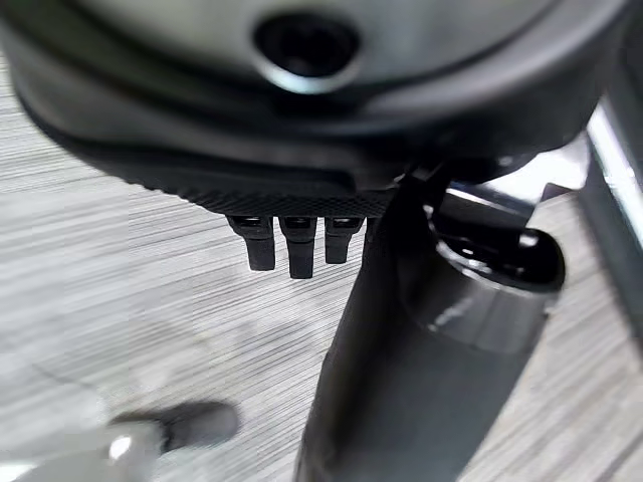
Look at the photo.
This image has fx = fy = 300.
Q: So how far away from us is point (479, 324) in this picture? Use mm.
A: 61
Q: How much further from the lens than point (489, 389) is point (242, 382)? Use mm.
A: 501
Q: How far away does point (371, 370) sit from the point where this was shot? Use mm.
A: 76
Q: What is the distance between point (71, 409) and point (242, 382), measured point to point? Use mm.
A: 258
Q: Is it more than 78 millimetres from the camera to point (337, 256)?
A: Yes.
